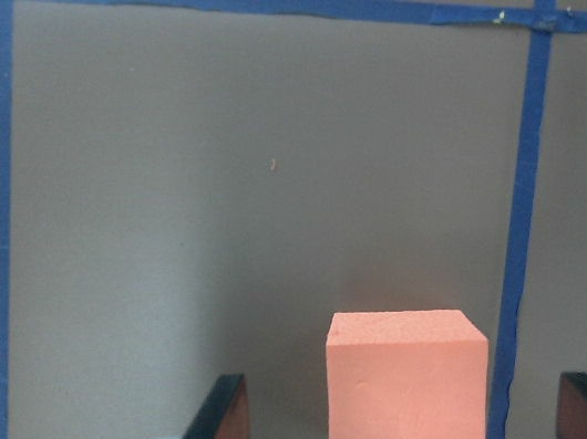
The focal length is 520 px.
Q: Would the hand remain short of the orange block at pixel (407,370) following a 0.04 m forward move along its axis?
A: No.
